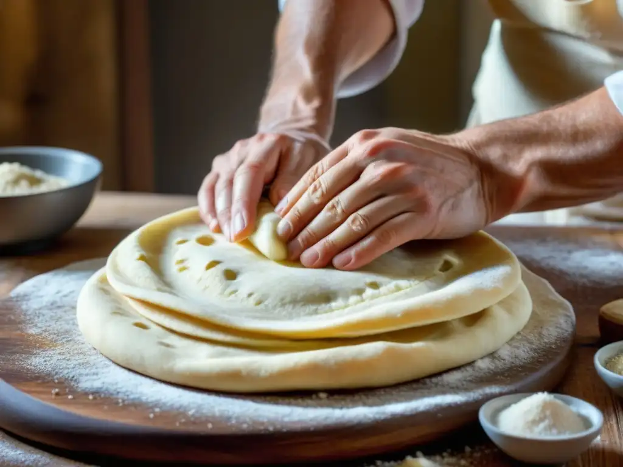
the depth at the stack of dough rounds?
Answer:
roughly 83.1 centimetres
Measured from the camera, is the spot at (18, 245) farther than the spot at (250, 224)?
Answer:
yep
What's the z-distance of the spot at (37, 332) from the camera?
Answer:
roughly 88.3 centimetres
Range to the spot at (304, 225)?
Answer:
roughly 90.1 centimetres
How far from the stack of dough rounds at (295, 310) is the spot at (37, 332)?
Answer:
roughly 20.8 centimetres
